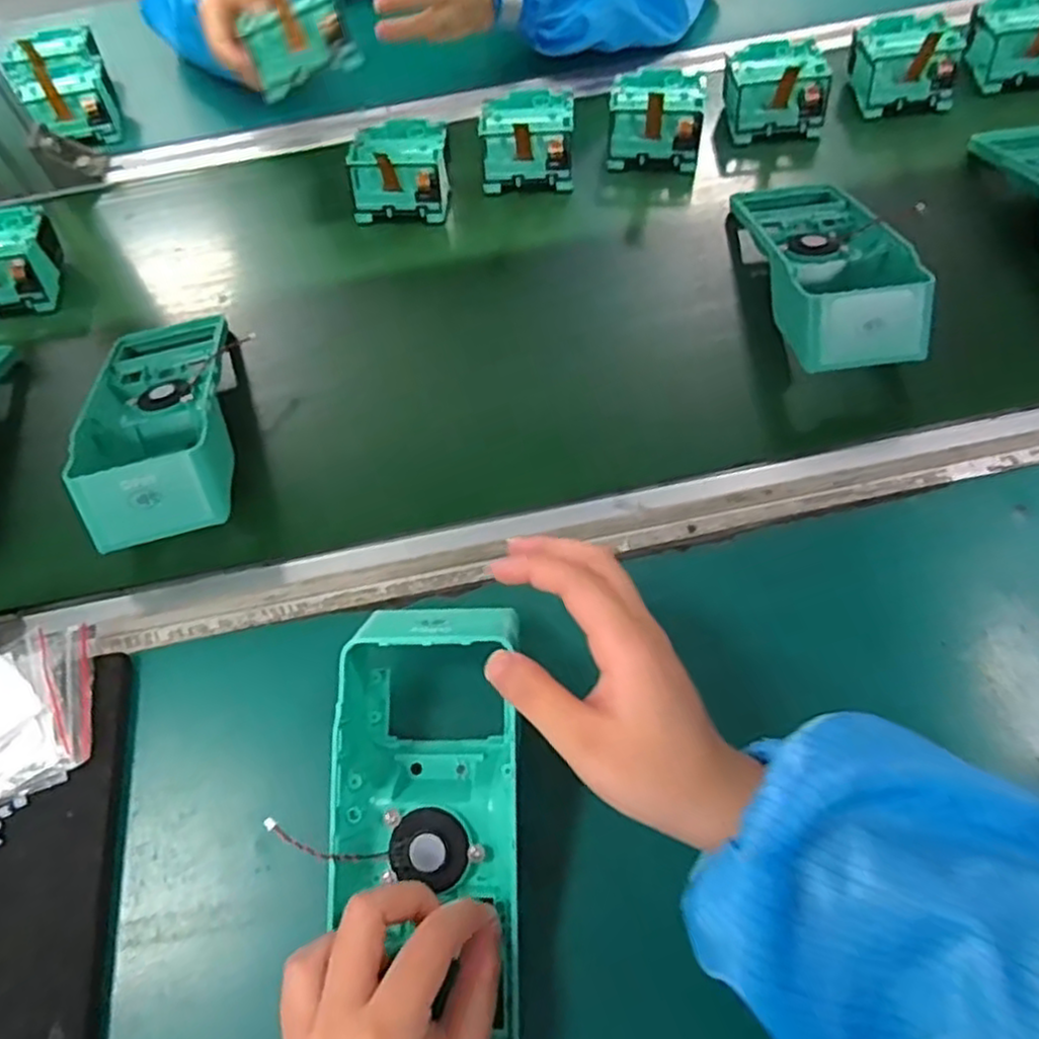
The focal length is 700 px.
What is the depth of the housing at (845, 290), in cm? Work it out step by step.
Edge pixels: (732, 196), (926, 358)
True span ≈ 17.3 cm
Apparent span = √((926 − 732)² + (358 − 196)²) = 253 px
Depth = focal length × true span / apparent span = 700 × 17.3 / 253 = 47.9 cm
